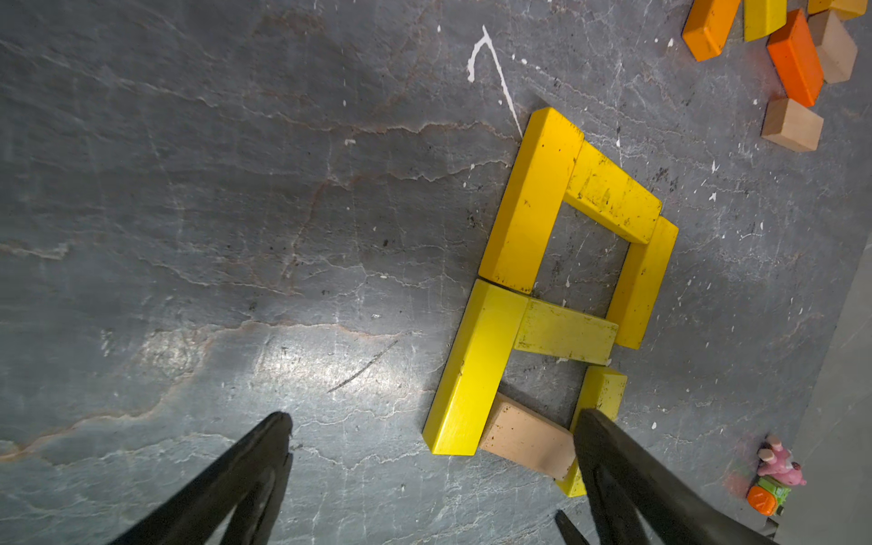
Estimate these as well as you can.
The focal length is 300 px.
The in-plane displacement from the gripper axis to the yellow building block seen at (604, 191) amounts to 103 mm to the right and 40 mm up.
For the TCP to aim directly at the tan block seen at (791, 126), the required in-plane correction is 328 mm to the right and 66 mm up.
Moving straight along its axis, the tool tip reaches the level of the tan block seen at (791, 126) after 238 mm.
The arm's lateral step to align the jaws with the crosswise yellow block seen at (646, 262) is 151 mm to the right.
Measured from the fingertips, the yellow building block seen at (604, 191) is 163 mm away.
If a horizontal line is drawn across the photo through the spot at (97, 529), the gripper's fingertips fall above it.
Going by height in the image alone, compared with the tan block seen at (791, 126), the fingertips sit lower.
